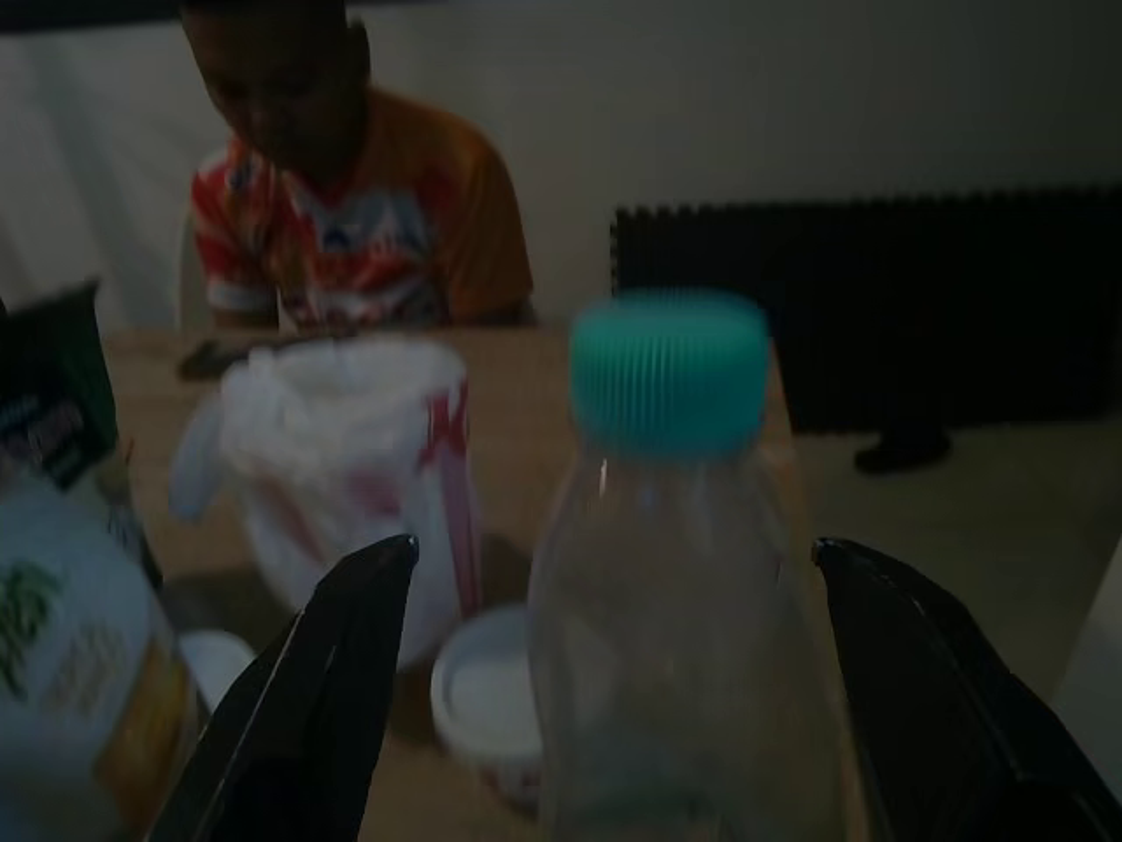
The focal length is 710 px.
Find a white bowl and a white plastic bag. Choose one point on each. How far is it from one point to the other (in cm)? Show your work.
White bowl: pixel (481, 693), depth ~ 27.9 cm
White plastic bag: pixel (337, 439), depth ~ 27.0 cm
Difference in the image plane ~ 11.4 cm
Depth difference = 27.9 - 27.0 = 0.9 cm
Straight-line distance = sqrt(difference in the image plane**2 + depth difference**2) = sqrt(11.4**2 + 0.9**2) = 11.4 cm
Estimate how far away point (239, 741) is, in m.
0.066
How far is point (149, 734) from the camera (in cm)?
19.2
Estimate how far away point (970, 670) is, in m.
0.075
